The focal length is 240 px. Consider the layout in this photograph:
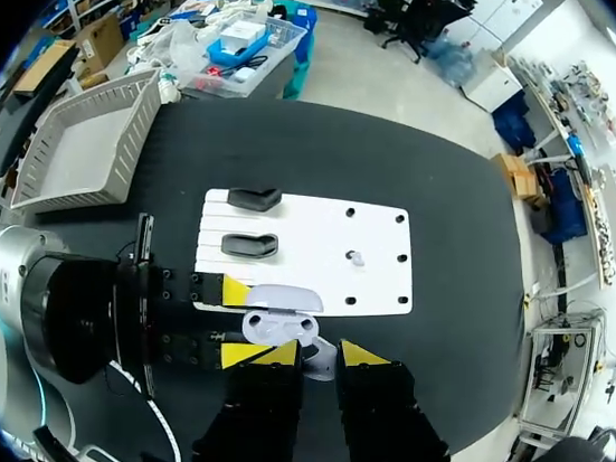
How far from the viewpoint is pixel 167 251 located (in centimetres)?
27.8

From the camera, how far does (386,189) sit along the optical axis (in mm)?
361

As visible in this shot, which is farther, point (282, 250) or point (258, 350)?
point (282, 250)

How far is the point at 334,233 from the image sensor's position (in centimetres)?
31.6

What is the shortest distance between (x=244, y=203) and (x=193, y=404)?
0.28 meters

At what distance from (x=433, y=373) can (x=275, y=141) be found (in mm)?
452

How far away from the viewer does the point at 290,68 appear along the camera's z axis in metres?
0.66

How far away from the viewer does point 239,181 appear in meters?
0.32

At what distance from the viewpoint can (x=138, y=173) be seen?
300mm

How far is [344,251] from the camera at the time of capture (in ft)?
1.02

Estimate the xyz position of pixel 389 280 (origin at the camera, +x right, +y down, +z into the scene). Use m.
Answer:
(0.115, 0.068, 0.312)

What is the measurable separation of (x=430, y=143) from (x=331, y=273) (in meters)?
0.35

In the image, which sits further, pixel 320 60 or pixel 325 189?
pixel 320 60

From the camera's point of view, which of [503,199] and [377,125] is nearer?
[377,125]

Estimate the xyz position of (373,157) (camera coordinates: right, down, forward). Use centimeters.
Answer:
(11.0, -12.7, 37.6)

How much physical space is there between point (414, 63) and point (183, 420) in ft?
9.57

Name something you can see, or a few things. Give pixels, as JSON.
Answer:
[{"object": "small pale earbud", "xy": [319, 364]}]

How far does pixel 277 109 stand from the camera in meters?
0.37
